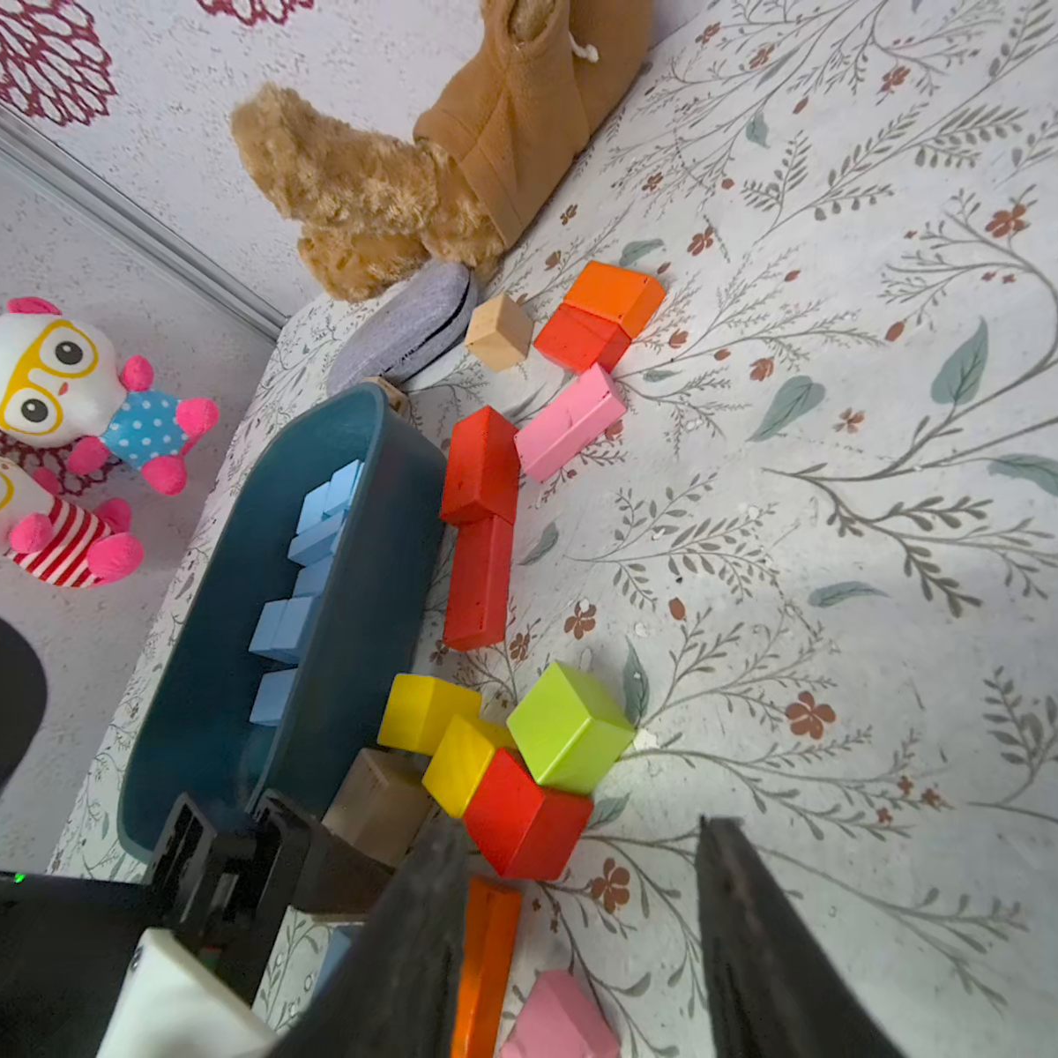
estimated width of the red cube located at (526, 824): 41 millimetres
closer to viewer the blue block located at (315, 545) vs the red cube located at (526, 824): the red cube
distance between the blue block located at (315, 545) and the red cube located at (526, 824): 253 millimetres
